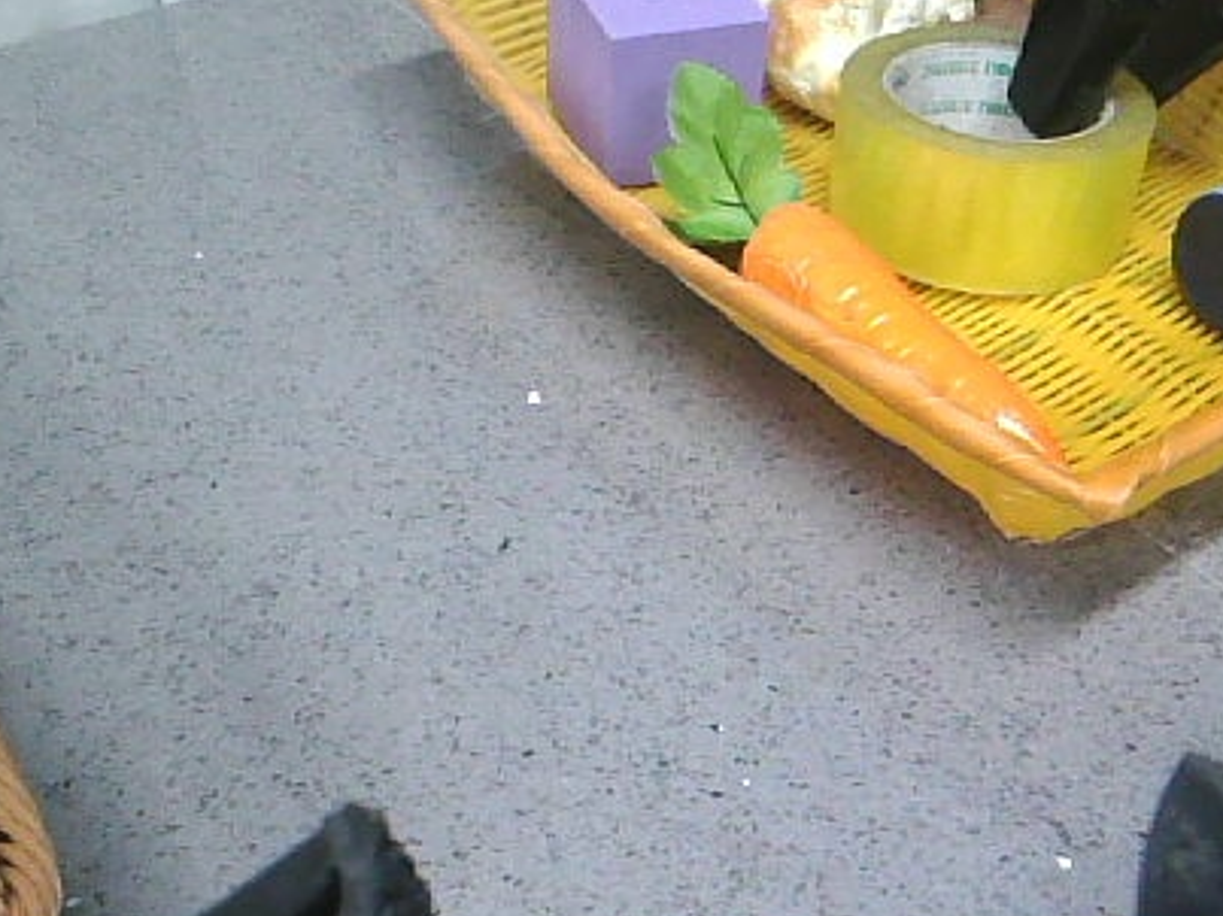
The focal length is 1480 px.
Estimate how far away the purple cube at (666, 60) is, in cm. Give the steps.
Physical size ≈ 7.8 cm
Opposite edges: (550, 60), (763, 60)
Size in the image = 763 - 550 = 213 px
Depth = focal length * physical size / size in the image = 1480 * 7.8 / 213 = 54.2 cm
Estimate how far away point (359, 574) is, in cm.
41.9
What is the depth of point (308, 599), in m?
0.411
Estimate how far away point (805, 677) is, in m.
0.398
